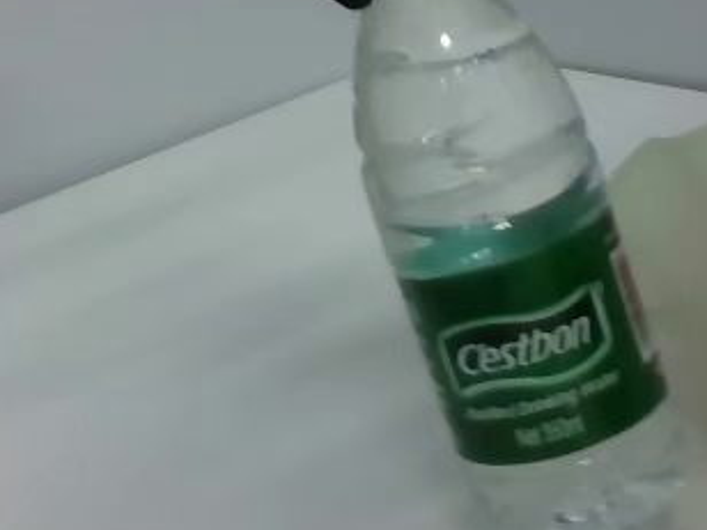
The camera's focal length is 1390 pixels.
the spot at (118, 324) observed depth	0.641 m
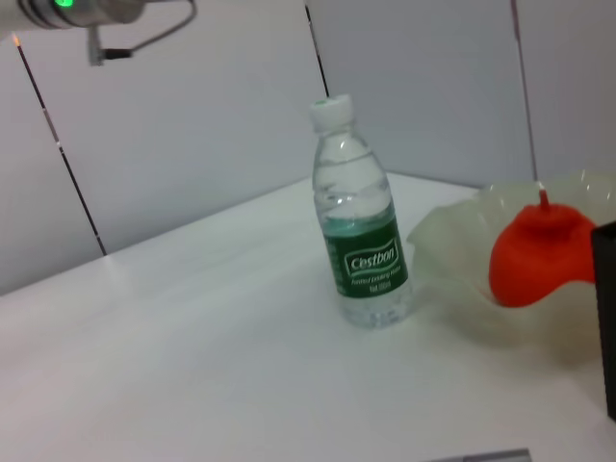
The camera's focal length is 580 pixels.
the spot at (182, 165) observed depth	0.860 m
